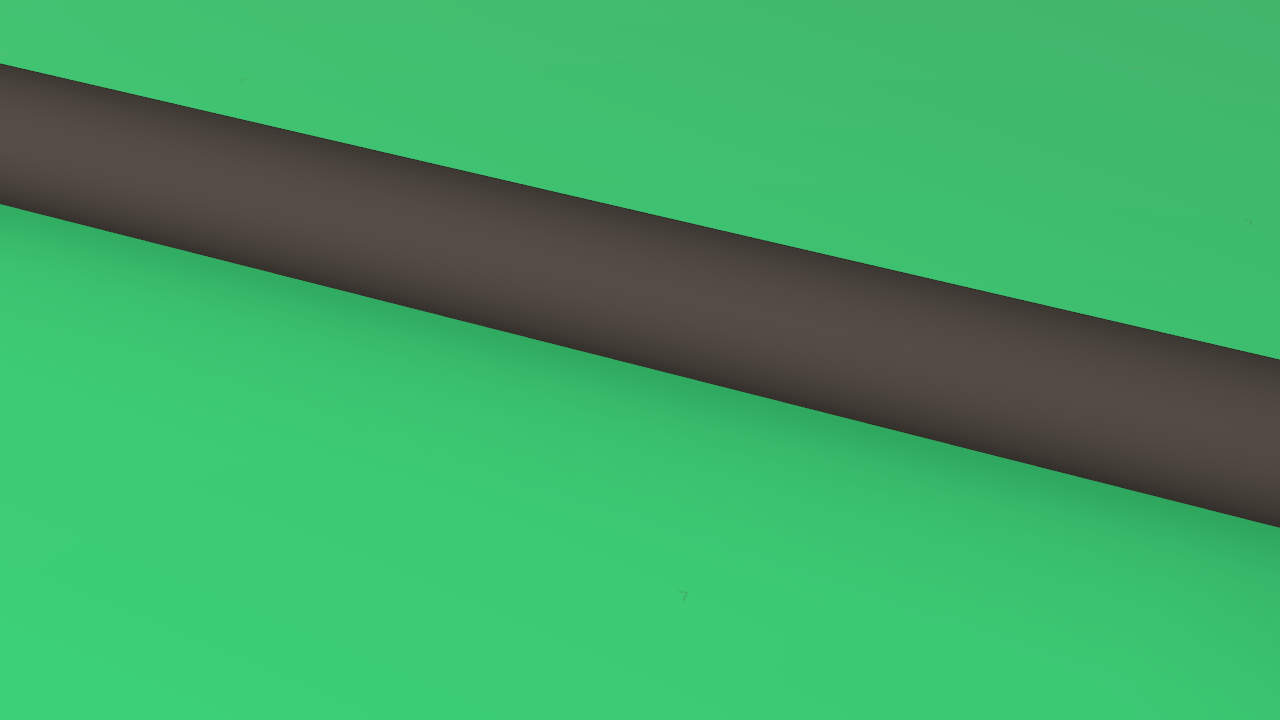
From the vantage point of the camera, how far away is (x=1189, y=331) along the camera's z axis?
426mm

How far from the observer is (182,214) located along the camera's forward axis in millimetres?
417

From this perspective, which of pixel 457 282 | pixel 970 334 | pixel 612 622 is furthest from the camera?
pixel 457 282

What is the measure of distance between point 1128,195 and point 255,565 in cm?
20.3

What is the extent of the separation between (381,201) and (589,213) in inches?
1.39

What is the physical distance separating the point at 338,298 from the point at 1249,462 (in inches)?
6.18

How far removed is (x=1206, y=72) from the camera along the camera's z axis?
52.9 cm

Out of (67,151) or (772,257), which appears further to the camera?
(67,151)

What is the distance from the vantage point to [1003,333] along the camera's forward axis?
37.3cm

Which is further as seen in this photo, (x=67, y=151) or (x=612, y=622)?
(x=67, y=151)

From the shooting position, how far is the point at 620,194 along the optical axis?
462 mm

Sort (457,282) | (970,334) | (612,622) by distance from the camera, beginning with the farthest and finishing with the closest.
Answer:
(457,282), (970,334), (612,622)

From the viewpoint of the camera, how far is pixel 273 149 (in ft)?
1.36

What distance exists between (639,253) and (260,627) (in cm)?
9.2

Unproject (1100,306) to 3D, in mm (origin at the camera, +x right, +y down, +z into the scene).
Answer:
(82, -9, 433)

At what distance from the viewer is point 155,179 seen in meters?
0.42

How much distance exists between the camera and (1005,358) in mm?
371

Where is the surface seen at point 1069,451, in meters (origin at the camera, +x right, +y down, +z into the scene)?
(0.065, 0.014, 0.370)

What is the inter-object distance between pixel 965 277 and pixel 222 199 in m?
0.13

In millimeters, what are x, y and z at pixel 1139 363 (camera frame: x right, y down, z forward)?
(75, 1, 366)

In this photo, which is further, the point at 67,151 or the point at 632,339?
the point at 67,151

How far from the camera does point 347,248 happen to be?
40.7 centimetres
